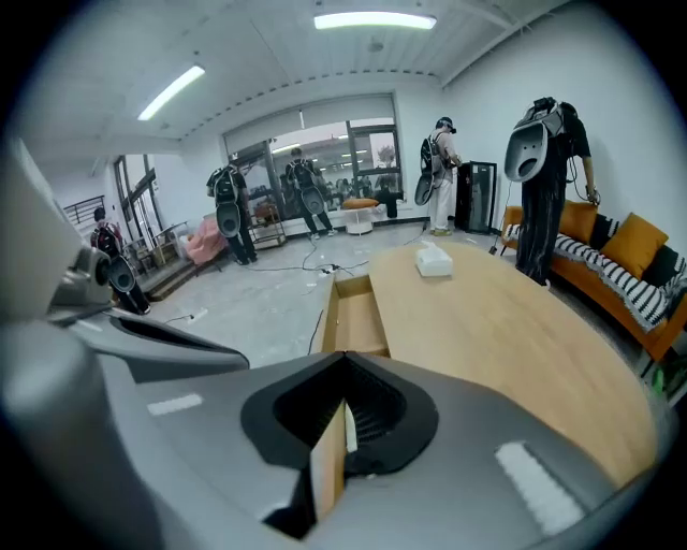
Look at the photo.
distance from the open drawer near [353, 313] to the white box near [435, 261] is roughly 1.0 ft
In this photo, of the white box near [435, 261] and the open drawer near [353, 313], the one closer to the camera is the white box.
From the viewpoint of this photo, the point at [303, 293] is 4.2 ft away.
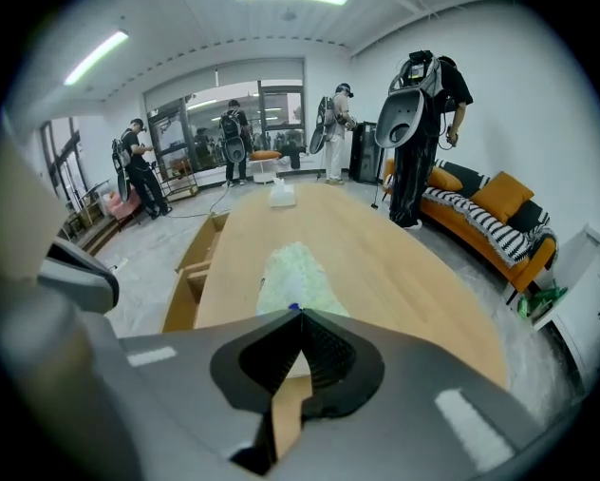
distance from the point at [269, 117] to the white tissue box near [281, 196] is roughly 10.2 ft
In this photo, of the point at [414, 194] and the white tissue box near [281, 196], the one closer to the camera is the white tissue box near [281, 196].
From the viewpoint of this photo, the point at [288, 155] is 8.9 ft away.
